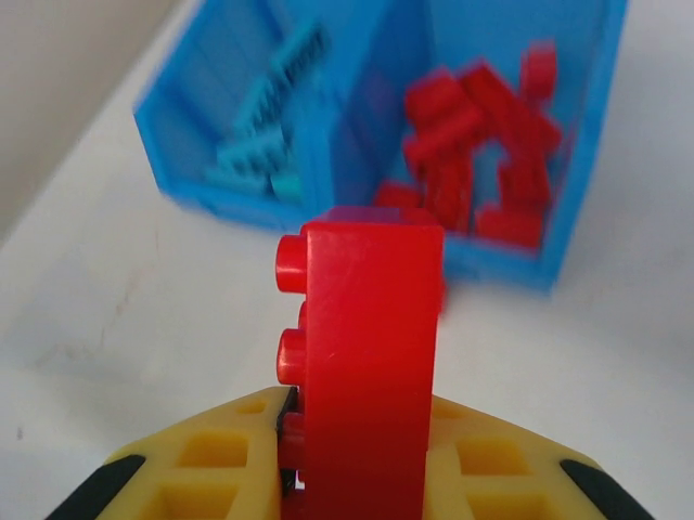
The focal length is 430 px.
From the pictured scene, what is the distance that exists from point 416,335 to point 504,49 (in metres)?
0.377

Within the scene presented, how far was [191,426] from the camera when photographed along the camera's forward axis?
0.072m

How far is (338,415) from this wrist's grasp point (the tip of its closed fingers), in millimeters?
32

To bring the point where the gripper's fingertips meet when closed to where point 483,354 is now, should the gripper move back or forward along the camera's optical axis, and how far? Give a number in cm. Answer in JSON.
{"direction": "forward", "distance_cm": 19.3}

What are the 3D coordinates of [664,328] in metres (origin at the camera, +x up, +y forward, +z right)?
(-0.043, 0.264, 0.200)

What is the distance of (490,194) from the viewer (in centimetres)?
32.5

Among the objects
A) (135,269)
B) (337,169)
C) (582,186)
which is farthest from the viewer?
(135,269)

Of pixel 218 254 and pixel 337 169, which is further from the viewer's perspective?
pixel 218 254

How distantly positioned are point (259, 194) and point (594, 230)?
0.832 ft

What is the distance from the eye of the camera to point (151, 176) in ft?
1.446

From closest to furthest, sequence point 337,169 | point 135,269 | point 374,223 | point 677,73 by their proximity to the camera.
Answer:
point 374,223, point 337,169, point 677,73, point 135,269

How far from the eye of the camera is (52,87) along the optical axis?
0.536 meters

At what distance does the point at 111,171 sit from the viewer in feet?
1.510

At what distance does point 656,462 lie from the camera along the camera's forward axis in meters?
0.240

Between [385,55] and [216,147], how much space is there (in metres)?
0.172

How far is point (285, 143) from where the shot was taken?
0.367m

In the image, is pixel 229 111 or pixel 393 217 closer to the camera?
pixel 393 217

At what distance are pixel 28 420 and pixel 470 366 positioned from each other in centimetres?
37.4

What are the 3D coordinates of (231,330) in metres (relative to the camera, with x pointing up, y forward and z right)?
(-0.057, 0.345, -0.092)

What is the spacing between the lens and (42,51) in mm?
513

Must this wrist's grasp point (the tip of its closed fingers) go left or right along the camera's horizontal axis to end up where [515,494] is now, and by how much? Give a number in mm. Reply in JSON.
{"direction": "right", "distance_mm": 21}

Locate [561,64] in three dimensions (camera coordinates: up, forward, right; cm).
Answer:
(16.1, 34.7, 17.8)

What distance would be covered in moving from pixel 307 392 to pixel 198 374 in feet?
0.999

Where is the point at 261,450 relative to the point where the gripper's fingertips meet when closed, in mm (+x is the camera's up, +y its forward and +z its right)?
(4, -28, -14)

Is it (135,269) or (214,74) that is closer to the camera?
(214,74)

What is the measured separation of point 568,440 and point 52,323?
1.447 ft

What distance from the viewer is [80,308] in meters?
0.398
